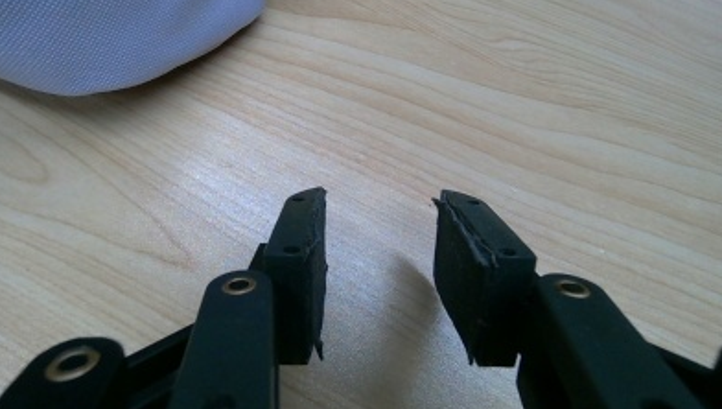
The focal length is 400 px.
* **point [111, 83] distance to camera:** 11cm
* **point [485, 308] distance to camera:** 7cm
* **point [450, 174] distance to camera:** 14cm
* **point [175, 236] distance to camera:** 11cm
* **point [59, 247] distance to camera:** 10cm
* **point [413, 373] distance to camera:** 10cm
